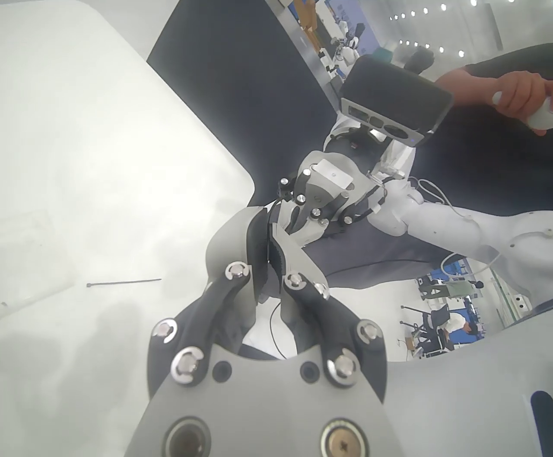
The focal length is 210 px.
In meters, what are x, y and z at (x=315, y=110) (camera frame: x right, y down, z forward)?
(0.155, -0.395, 0.683)

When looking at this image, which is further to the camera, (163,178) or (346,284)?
(346,284)

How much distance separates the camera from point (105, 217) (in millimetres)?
307

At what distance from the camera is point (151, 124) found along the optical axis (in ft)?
1.388

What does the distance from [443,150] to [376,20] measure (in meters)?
6.939

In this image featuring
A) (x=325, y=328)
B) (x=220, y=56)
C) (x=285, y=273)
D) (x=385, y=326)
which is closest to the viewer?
(x=325, y=328)

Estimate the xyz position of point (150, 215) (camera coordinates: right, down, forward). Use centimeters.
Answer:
(-20.9, -2.3, 36.0)

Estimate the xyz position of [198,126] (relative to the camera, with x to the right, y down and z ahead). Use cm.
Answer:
(-18.1, -26.2, 52.7)

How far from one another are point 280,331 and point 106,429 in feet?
2.560

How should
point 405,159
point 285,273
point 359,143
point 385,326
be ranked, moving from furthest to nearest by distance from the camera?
point 385,326 > point 405,159 > point 359,143 > point 285,273

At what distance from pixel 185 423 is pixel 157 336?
1.10 inches

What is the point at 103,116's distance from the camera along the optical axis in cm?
35.5

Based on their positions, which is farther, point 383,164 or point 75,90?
point 75,90

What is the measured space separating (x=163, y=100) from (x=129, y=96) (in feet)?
0.253

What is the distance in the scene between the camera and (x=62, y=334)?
0.751 ft

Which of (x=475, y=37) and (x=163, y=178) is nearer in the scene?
(x=163, y=178)

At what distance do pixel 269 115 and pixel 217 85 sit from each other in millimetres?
206

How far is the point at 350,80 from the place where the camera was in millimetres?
134

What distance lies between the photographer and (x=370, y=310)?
117.90 inches

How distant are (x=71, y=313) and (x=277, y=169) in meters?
0.765

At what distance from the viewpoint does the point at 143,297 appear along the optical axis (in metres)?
0.309

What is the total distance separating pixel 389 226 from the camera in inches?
17.47

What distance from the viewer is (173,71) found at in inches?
27.49
